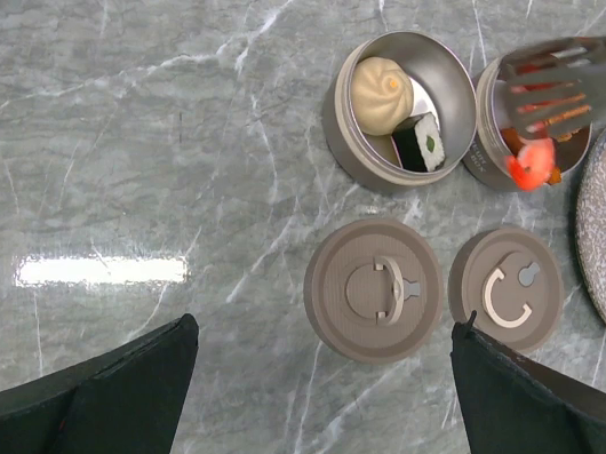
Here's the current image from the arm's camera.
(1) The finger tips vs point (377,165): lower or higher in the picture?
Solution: lower
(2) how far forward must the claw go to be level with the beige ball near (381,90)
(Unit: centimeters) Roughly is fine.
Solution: 24
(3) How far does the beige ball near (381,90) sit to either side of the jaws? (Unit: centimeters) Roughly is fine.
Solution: right 3
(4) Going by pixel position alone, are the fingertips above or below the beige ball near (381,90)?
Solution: below
